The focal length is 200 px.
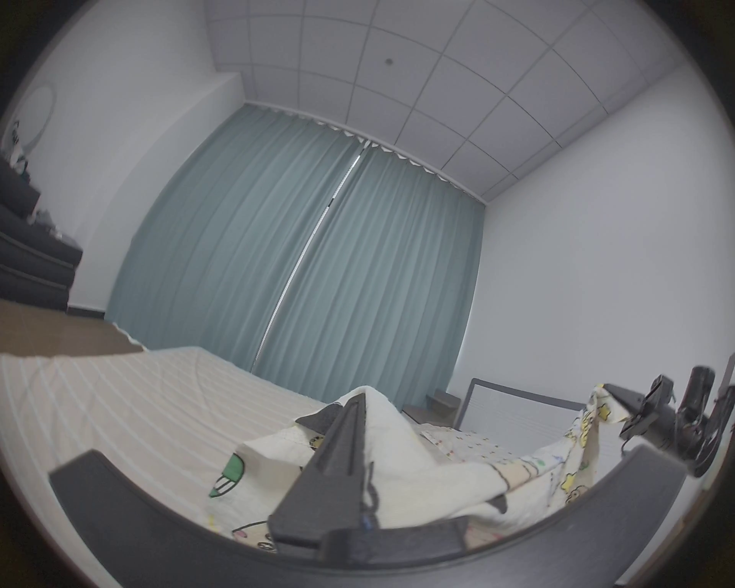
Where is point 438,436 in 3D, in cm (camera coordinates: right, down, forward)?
(42.1, 83.7, 96.9)

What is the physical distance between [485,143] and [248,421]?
8.763 feet

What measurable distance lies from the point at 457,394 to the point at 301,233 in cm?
191.6

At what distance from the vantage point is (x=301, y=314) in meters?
1.460

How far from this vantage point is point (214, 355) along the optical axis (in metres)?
1.034

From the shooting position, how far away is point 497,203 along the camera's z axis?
6.405 feet

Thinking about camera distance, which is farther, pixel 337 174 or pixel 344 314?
pixel 337 174

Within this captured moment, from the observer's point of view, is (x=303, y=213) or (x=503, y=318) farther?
(x=303, y=213)

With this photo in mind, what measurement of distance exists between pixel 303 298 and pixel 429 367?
1.237 meters

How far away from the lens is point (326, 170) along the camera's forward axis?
67.45 inches

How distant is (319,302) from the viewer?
1.507 metres

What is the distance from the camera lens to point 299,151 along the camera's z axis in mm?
1686

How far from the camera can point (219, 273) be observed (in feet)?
4.466

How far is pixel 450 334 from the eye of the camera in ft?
5.802

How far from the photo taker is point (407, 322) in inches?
65.82

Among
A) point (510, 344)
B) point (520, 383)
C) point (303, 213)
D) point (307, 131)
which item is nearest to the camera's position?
point (520, 383)

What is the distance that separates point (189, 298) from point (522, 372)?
251.3cm

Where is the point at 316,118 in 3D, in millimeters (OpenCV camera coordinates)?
(-574, -1999, 1772)

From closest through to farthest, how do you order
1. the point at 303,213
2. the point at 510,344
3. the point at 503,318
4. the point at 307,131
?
the point at 510,344, the point at 503,318, the point at 303,213, the point at 307,131

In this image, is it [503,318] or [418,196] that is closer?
[503,318]

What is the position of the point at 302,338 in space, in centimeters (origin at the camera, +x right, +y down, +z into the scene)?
(-47.6, 33.8, 142.8)

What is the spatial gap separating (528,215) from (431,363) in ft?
5.362

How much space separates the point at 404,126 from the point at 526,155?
4.129ft
